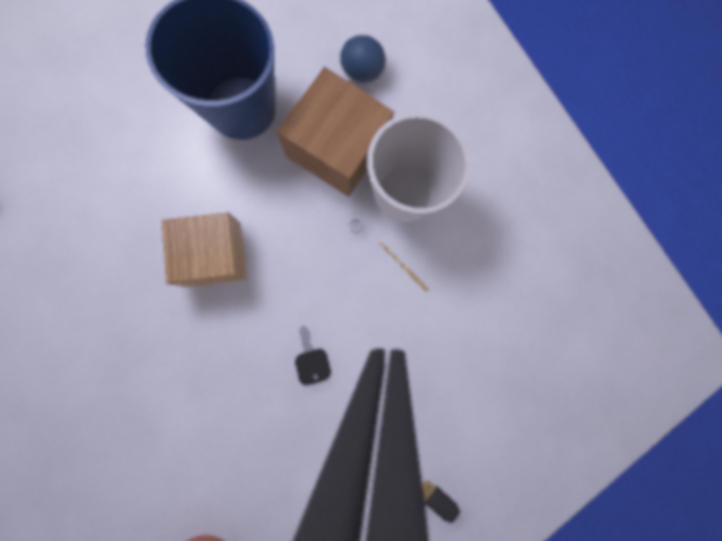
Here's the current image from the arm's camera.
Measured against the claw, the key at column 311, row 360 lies left.
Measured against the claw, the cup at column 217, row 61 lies left.
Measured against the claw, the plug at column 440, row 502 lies right.
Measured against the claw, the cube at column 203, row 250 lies left.
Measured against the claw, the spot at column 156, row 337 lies left.
